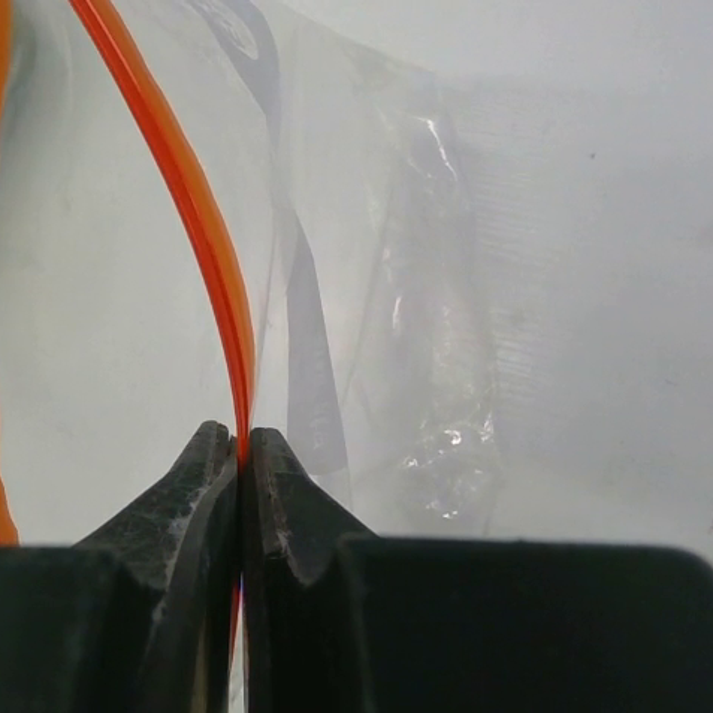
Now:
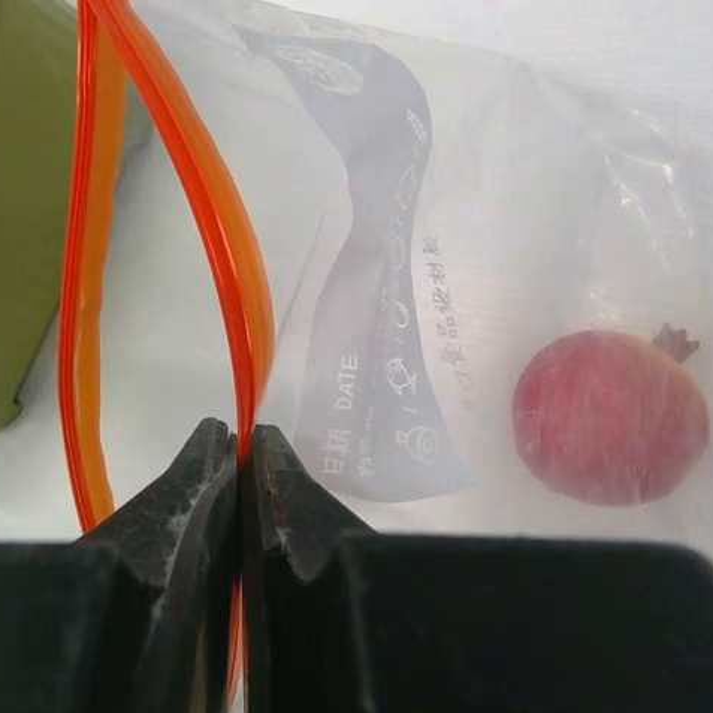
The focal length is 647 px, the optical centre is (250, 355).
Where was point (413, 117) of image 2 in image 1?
[297, 96]
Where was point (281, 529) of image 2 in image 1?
on the gripper
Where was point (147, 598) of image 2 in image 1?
on the gripper
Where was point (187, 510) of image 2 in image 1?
on the gripper
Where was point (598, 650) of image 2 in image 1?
on the gripper
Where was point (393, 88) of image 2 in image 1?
[282, 68]
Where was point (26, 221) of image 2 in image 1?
out of view
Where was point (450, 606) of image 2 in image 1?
on the gripper
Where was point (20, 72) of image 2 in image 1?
out of view
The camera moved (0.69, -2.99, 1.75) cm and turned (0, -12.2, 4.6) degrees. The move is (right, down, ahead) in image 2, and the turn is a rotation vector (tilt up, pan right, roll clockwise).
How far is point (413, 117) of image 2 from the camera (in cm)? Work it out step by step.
Same point in image 1: (297, 96)
Lens distortion: small
Without the rotation = (297, 96) rotated by (0, 12.2, -4.6) degrees = (418, 78)
Shift in y = 78 - 117 = -39 px
Pixels from centre = 78 - 355 = -277 px
Depth = (focal length · move down - pixels from centre · move ahead) / shift = (647 · (-2.99) - (-277) · 1.75) / (-39) = (-1934.53 - (-484.75)) / (-39) = -1449.78 / (-39) = 37.2 cm
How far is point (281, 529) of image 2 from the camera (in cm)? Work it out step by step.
Same point in image 1: it moves with the camera, so can't triangulate
Depth ≈ 8.5 cm
